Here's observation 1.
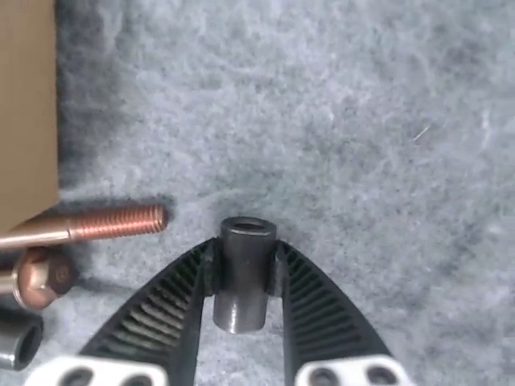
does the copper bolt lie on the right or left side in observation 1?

Left

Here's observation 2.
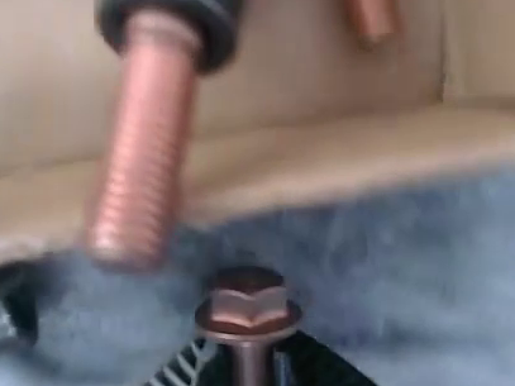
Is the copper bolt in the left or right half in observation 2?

Left

